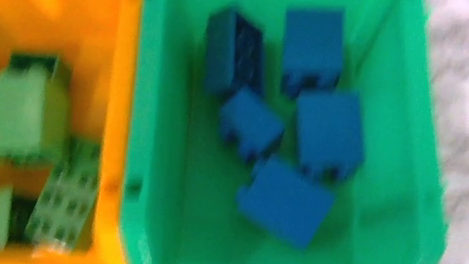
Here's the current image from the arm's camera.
Question: how wide would u say the blue lego at pixel (281, 200) is
Answer in cm.
Answer: 3.8

Question: depth of the blue brick at pixel (235, 51)
Answer in cm.
Answer: 21.1

Question: What distance is the green lego at pixel (60, 217) from the camera at in cm?
Answer: 20.9

